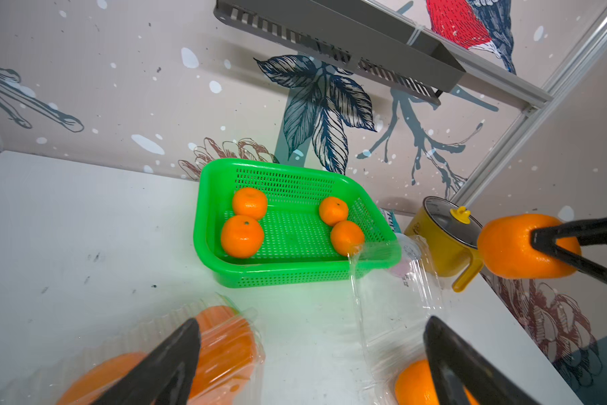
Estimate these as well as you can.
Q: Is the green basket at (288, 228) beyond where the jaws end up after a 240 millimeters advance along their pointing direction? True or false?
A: true
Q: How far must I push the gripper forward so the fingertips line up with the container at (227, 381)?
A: 0.041 meters
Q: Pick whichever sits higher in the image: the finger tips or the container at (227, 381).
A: the finger tips
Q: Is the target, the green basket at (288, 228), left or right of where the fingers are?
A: left
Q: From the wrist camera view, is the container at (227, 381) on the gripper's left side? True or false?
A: true
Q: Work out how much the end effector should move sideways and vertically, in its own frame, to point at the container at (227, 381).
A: left: 0.069 meters, then down: 0.124 meters
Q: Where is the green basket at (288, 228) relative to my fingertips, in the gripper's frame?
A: left: 0.050 meters, then down: 0.206 meters, then forward: 0.374 meters
